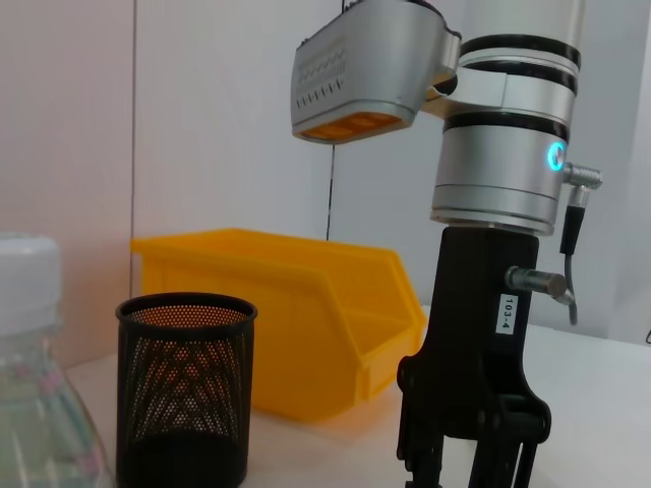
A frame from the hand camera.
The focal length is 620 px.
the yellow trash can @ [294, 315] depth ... 44.8 cm.
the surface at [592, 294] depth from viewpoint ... 78.9 cm.
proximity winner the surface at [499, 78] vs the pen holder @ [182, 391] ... The surface at [499, 78].
